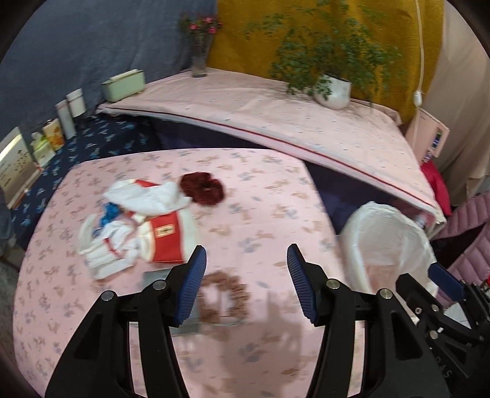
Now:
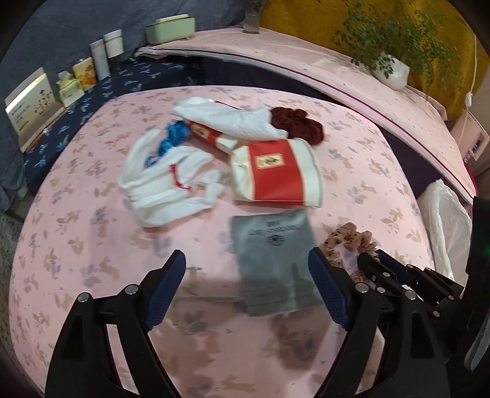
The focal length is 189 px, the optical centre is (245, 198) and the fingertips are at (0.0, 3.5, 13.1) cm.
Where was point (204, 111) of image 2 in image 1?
[122, 196]
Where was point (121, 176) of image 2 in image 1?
[78, 246]
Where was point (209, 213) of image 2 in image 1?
[131, 269]
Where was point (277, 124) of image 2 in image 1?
[183, 191]
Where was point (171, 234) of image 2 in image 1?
[111, 284]
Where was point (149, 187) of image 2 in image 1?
[96, 252]
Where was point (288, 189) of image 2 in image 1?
[173, 252]
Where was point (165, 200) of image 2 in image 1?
[104, 262]
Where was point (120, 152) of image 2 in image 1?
[80, 222]
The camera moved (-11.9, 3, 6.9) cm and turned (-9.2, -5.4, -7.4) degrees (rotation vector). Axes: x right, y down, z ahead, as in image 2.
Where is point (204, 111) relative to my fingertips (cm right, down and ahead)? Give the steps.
Same point in image 1: (122, 196)
Lens distortion: too large to triangulate
Depth by eye ≈ 19.5 cm
Right of the camera ≈ -4.7 cm
Down from the camera ≈ -9.9 cm
Offset = (right, down, depth) - fingertips = (-4.7, -9.9, 19.5) - (0.0, 3.5, 13.1) = (-4.7, -13.4, 6.4) cm
Between the fingers? no
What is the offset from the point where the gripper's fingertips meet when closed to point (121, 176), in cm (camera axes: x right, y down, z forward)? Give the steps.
Same point in image 1: (78, 246)
Lens distortion: too large to triangulate
Depth by eye ≈ 16.2 cm
Right of the camera ≈ -12.7 cm
Down from the camera ≈ -2.3 cm
Offset = (right, down, depth) - fingertips = (-12.7, -2.3, 16.2) - (0.0, 3.5, 13.1) = (-12.7, -5.8, 3.1) cm
Between the fingers? no
